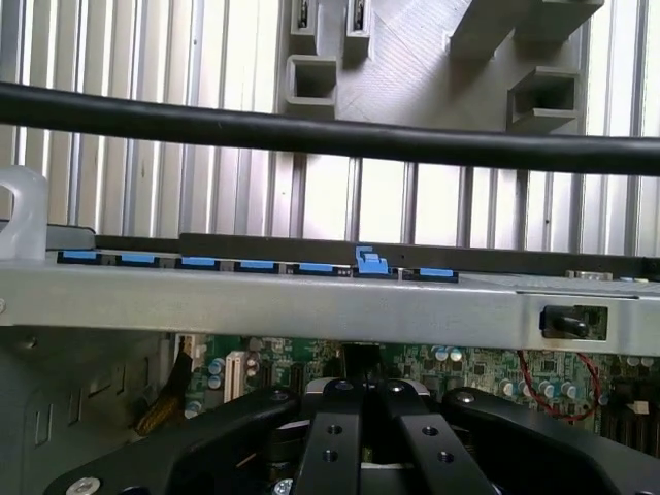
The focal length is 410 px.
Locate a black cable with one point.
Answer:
(330, 134)

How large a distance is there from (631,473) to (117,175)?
0.31 metres

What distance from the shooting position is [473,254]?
0.27 m

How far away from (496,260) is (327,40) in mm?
190

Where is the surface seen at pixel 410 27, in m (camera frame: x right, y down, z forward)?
(0.057, -0.157, 0.280)

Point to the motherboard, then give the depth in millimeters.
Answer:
(485, 371), 265 millimeters

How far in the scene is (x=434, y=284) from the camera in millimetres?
121

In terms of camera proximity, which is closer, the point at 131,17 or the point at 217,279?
the point at 217,279

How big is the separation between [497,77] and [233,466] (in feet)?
0.95

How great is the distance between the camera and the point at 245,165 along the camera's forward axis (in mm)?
286

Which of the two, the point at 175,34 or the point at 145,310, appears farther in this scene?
the point at 175,34

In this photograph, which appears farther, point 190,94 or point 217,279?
point 190,94

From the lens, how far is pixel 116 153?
0.935 ft

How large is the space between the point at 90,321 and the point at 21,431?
0.196ft

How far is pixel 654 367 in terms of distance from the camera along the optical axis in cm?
26.5

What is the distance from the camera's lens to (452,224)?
287mm

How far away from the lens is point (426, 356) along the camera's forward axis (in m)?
0.27

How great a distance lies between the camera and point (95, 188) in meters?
0.28

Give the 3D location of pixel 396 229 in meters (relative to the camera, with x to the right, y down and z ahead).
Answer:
(0.047, -0.016, 0.286)
